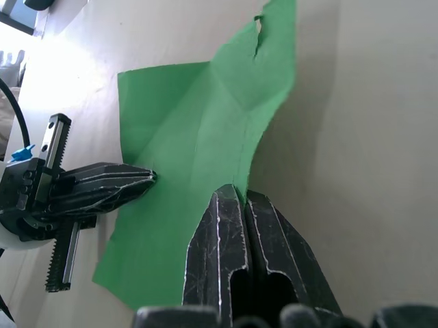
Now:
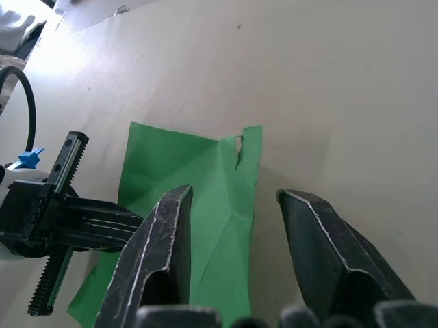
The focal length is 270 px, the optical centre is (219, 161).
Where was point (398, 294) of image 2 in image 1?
on the gripper
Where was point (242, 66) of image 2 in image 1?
out of view
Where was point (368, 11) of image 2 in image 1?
out of view
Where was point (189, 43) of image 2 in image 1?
out of view
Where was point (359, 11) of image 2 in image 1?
out of view
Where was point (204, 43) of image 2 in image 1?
out of view
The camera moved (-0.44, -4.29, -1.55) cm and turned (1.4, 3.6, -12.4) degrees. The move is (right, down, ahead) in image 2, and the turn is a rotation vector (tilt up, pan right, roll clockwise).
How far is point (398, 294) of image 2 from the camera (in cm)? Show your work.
Same point in image 1: it moves with the camera, so can't triangulate
Depth ~ 5.6 cm
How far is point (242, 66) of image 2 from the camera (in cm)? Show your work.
Same point in image 1: out of view, so can't triangulate
Depth ~ 19.5 cm
